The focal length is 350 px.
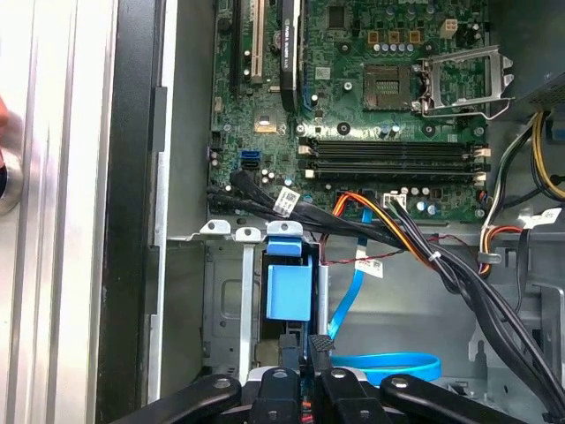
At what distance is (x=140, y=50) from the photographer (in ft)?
0.53

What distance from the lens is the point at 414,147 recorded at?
300 mm

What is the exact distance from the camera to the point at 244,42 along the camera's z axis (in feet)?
1.04

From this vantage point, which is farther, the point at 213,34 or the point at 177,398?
the point at 213,34

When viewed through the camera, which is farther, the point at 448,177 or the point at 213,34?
the point at 213,34

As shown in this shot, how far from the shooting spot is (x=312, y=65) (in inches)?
12.56

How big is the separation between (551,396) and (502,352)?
0.03m

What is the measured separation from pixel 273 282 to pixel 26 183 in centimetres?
31.6

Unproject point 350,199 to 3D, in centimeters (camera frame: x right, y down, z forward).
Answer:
(5.6, -1.3, 27.9)

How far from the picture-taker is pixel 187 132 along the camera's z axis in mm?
249

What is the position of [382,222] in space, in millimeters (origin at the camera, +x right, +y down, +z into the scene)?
(76, 5, 260)

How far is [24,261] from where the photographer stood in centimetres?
34.5

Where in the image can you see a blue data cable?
[388, 364]

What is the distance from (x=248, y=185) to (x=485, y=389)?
268 mm

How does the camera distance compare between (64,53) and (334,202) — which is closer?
(334,202)

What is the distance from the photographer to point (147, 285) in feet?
0.53

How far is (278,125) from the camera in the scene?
12.46 inches

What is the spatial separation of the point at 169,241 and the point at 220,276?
15.8 centimetres
